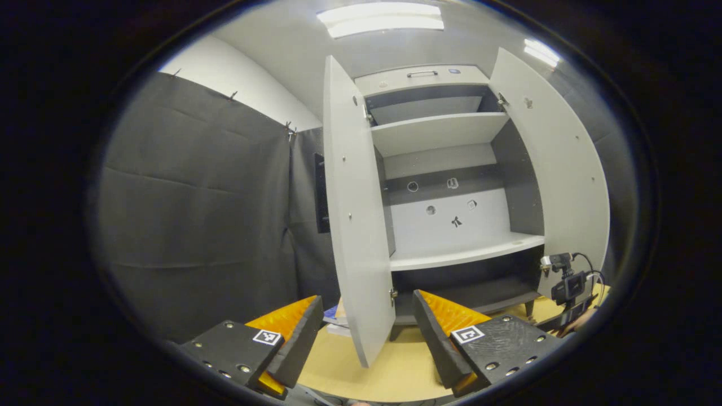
Estimate how far from the lens the spot at pixel (445, 152) is. Report lengths in centimeters. Return JSON.
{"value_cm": 70.4}

Is the spot at pixel (406, 122) or the spot at pixel (461, 189) the nearer one? Return JSON.
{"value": "spot at pixel (406, 122)"}

Quick check: how far is the spot at pixel (406, 122) from the spot at pixel (246, 321), in centimeters? Return JSON.
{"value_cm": 113.7}

How far is the spot at pixel (348, 273) from where the picture was taken, in centimeters? Return JSON.
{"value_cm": 21.0}

